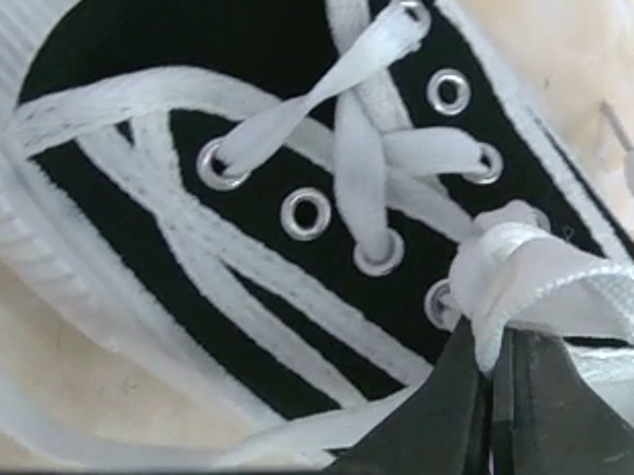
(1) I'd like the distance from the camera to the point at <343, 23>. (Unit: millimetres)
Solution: Looks like 156 millimetres.
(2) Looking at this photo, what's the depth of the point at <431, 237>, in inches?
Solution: Somewhere near 6.0 inches.
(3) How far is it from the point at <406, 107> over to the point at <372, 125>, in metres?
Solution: About 0.008 metres, straight-line.
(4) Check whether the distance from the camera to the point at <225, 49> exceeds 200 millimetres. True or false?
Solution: false
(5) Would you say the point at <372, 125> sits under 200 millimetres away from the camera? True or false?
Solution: true
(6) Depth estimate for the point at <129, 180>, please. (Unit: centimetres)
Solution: It's 15.0 centimetres away.
